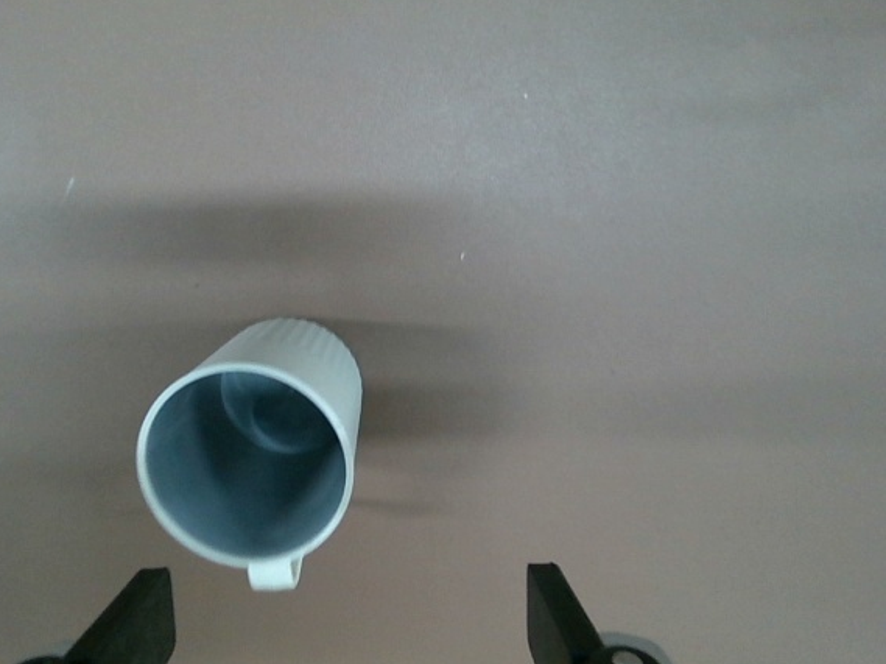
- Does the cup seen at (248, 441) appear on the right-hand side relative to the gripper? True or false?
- false
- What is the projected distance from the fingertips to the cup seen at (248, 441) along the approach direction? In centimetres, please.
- about 15.5 cm
